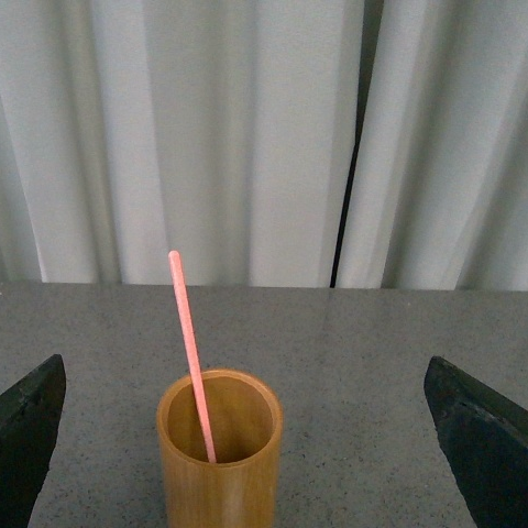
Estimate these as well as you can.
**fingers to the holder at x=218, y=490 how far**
roughly 0.192 m

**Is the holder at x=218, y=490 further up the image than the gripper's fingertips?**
no

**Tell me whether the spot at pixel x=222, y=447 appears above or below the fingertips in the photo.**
below

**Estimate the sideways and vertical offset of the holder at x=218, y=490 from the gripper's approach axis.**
right: 0.002 m / down: 0.173 m

